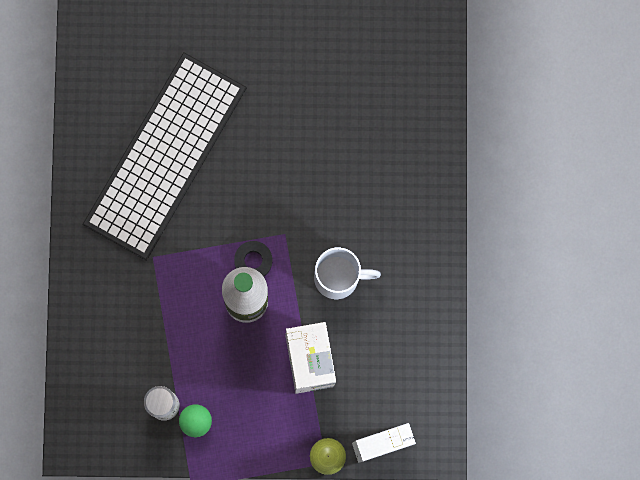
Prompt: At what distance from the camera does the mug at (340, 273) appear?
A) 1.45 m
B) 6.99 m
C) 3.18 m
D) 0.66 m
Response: C

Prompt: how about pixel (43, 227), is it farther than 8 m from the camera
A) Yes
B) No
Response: B

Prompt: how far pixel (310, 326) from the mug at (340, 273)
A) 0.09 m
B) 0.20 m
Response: B

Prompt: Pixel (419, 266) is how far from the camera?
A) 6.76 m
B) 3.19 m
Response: B

